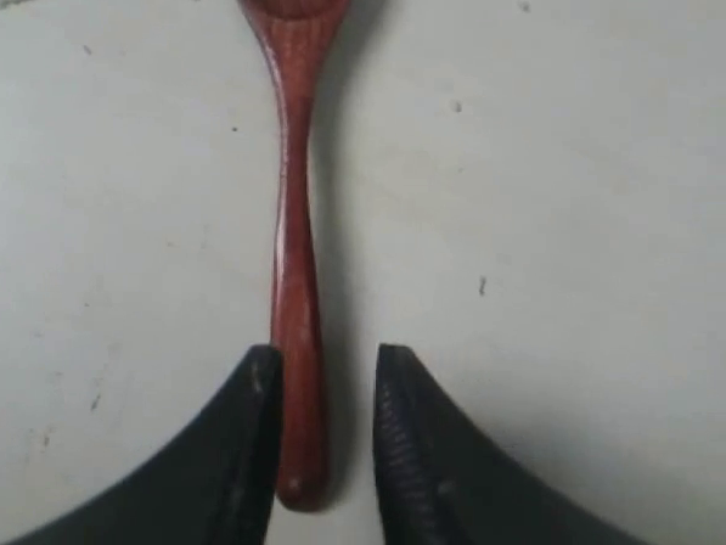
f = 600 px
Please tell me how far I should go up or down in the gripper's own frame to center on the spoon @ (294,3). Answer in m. 0.072m up
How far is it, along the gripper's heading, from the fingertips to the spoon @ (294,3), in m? 0.075m
